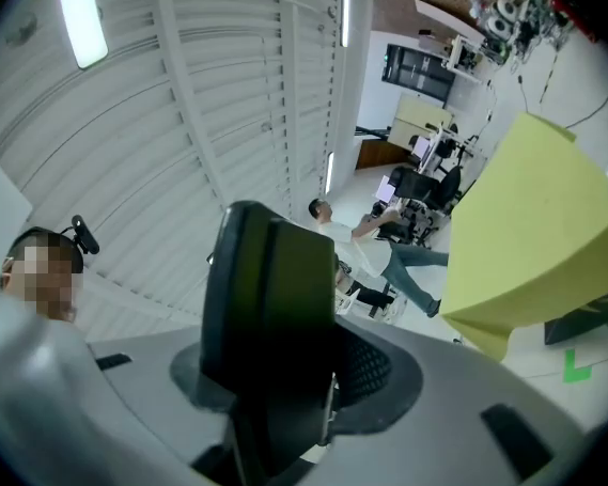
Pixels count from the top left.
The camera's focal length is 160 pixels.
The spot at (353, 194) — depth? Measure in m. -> 5.366 m
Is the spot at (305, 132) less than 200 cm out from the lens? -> no
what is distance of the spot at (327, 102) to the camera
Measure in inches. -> 111.3 in
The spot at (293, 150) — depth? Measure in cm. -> 265.3 cm
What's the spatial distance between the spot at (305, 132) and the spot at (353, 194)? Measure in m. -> 3.057 m
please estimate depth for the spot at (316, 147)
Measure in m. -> 3.531 m
